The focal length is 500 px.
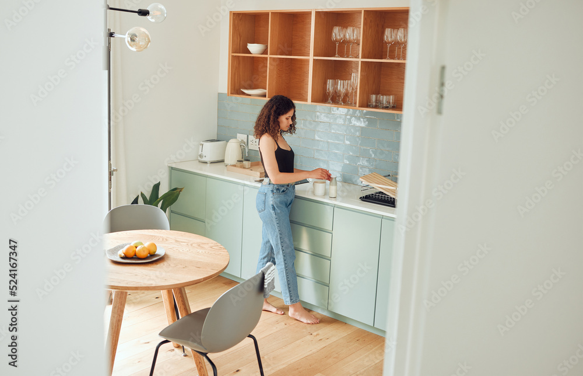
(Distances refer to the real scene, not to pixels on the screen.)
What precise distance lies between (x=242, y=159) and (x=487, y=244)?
146 inches

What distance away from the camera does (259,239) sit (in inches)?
152

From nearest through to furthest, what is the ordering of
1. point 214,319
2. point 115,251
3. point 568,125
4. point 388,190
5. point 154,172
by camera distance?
1. point 568,125
2. point 214,319
3. point 115,251
4. point 388,190
5. point 154,172

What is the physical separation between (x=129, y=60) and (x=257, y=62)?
1.16 metres

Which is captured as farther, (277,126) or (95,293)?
(277,126)

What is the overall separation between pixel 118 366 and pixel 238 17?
9.77 ft

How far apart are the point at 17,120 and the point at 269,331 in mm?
2778

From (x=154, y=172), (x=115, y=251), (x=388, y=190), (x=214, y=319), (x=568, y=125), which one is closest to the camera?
(x=568, y=125)

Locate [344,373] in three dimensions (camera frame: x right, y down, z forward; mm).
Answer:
(302, 1060, 2887)

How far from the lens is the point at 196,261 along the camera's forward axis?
248 cm

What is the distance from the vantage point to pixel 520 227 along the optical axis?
897mm

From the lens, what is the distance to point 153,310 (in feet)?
11.8

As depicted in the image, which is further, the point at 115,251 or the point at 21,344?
the point at 115,251

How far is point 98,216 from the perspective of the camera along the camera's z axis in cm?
89

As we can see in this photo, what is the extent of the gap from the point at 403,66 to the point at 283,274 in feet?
5.61

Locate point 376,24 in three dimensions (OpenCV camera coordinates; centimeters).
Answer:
(61, -117, 361)

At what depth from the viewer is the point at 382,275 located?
3234 millimetres

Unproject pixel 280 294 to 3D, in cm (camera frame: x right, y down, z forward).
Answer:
(-8, 82, 391)

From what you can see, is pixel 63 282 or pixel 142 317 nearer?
pixel 63 282

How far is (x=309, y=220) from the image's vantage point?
355 cm

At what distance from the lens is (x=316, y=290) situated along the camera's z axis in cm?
361

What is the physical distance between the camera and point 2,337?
0.85m

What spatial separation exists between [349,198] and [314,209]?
10.1 inches
